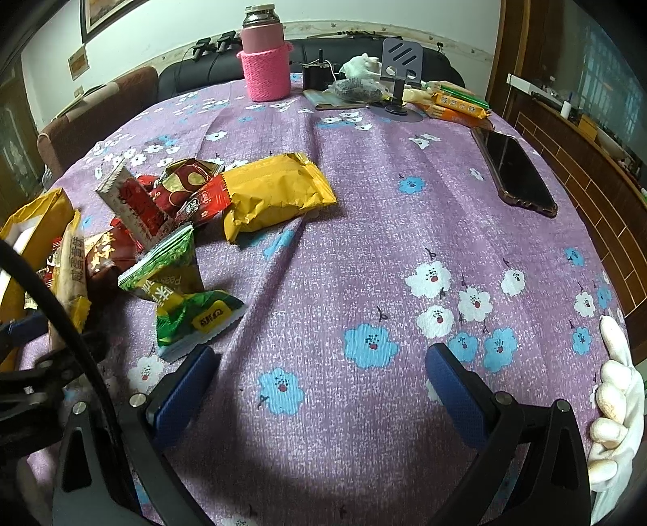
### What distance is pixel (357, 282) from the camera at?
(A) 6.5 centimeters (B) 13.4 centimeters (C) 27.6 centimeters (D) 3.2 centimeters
(B) 13.4 centimeters

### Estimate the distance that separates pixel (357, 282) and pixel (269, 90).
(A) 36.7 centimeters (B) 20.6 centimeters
(A) 36.7 centimeters

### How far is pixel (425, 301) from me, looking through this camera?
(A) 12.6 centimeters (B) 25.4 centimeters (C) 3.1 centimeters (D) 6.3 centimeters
(A) 12.6 centimeters

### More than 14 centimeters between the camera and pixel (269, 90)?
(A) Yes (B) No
(A) Yes

